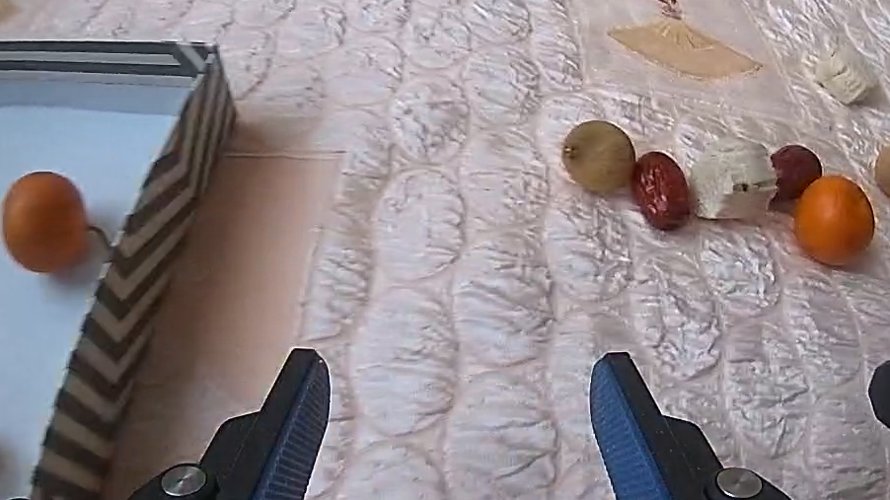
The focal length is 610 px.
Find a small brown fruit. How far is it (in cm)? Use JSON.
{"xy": [599, 154], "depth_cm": 19.6}
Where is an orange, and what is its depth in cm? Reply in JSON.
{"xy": [835, 221], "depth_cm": 18.0}
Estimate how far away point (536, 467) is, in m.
0.153
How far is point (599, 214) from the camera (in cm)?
20.2
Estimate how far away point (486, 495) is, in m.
0.148
